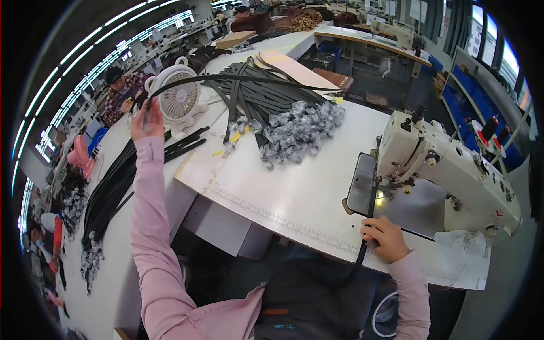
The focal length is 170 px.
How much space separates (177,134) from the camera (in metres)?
0.566

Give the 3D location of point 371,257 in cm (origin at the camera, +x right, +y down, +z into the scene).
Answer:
(20.9, 18.0, 32.2)

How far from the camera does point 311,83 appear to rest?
644 millimetres

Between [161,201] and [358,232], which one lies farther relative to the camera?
[358,232]

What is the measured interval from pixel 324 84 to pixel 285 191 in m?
0.513

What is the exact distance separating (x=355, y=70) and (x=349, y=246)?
2169mm

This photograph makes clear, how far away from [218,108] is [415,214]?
0.781 metres

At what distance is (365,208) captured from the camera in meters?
0.381

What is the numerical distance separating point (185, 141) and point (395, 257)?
716mm

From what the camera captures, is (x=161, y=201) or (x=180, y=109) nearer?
(x=161, y=201)

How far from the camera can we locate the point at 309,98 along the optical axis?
1.681 feet

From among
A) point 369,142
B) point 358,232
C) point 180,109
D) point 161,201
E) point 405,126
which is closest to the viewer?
point 405,126

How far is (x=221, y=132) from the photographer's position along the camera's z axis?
0.561 m

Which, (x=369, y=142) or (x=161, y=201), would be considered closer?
(x=161, y=201)

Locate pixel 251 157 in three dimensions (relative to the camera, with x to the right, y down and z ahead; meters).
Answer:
(-0.076, -0.058, 0.490)

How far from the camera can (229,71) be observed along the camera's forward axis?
0.778 m

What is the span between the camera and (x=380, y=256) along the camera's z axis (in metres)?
0.301

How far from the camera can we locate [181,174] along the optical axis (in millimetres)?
493

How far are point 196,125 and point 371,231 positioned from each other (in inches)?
26.68

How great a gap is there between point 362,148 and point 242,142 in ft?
1.186

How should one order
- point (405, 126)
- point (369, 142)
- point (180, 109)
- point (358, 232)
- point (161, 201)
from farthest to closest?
point (180, 109) > point (369, 142) > point (358, 232) > point (161, 201) > point (405, 126)

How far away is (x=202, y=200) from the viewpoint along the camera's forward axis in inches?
28.47

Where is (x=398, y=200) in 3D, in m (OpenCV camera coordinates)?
(0.313, 0.059, 0.373)
